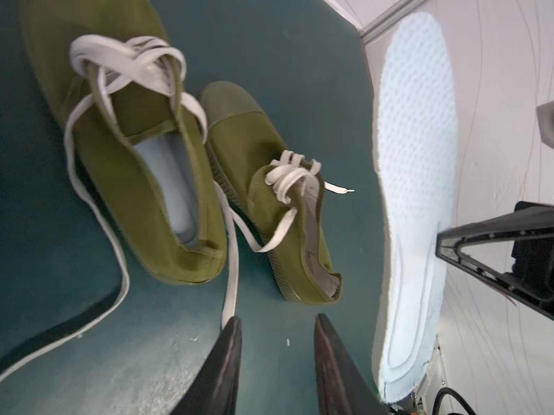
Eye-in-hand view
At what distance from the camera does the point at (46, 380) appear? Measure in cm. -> 15.2 cm
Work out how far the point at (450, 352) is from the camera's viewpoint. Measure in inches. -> 23.0 in
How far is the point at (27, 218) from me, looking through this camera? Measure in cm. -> 15.6 cm
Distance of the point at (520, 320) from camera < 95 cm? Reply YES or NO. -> YES
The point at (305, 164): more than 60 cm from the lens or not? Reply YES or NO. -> NO
